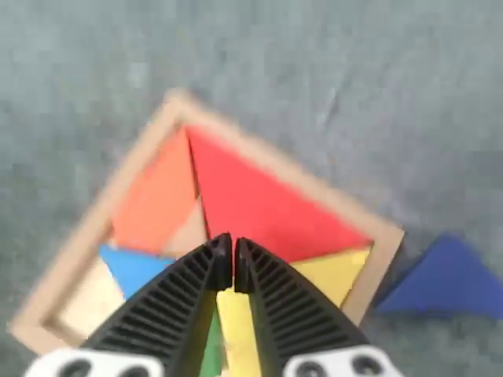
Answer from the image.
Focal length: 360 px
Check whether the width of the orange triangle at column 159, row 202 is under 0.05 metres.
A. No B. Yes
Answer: B.
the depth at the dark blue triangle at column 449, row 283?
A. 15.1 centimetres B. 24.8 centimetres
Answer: A.
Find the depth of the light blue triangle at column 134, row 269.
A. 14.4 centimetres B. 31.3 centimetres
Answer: A.
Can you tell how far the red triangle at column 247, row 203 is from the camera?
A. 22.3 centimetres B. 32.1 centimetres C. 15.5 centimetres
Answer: C.
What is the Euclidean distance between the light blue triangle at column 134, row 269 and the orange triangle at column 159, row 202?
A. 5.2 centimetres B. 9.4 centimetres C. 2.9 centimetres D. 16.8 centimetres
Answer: C.
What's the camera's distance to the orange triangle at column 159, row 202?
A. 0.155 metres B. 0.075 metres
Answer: A.
